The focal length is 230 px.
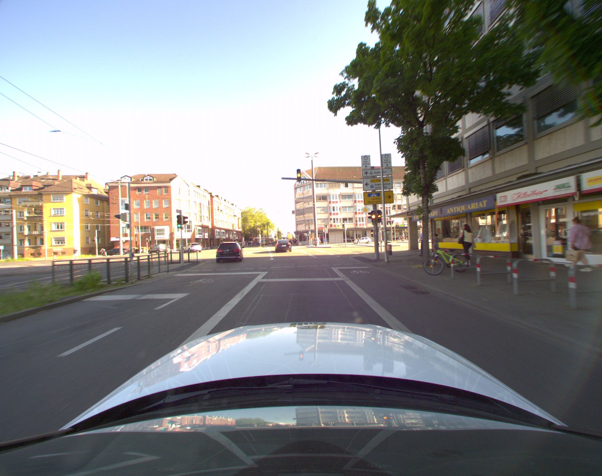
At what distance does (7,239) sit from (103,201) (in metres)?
20.7

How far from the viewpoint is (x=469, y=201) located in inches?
421

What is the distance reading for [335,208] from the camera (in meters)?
63.7

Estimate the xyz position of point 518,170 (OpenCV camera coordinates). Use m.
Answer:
(9.37, -2.89, 9.92)

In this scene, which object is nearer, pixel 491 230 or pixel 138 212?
pixel 491 230

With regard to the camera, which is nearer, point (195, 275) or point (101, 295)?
point (101, 295)

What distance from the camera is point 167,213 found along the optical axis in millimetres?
56639

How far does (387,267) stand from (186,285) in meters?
8.11

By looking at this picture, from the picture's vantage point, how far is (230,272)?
10.1 metres

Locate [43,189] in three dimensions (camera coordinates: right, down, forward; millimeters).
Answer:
(-64469, -11380, 55395)

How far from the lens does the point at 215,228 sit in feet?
247

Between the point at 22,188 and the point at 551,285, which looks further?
the point at 22,188

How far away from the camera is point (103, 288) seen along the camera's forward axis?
7.03 meters

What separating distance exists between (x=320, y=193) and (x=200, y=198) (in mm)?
34529

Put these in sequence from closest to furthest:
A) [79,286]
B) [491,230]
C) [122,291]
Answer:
[122,291] < [79,286] < [491,230]

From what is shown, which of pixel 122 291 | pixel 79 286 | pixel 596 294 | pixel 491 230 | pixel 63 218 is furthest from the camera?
pixel 63 218

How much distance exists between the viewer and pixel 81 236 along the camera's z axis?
53.9 meters

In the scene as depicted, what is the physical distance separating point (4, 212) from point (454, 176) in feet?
297

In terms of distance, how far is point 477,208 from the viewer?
1022 cm

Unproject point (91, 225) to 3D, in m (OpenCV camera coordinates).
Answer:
(-54.02, -2.77, 57.05)

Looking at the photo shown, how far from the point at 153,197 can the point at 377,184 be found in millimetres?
58354

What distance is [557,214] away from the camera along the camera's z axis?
30.1ft

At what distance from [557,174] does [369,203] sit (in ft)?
28.7
